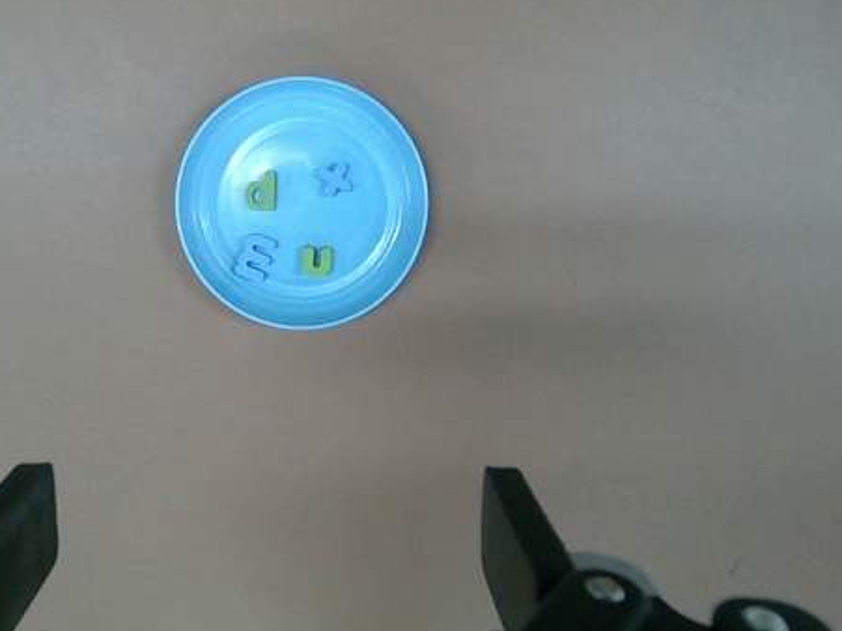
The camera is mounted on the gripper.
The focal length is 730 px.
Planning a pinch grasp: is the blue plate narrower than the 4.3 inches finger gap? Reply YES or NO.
NO

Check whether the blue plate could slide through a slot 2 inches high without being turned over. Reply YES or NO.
YES

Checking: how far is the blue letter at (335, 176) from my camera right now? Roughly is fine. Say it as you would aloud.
twenty-three inches

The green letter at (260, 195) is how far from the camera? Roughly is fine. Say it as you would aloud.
twenty-three inches

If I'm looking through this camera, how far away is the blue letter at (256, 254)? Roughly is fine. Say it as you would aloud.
twenty-three inches

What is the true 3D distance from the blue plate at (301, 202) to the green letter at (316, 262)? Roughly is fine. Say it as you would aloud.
two inches

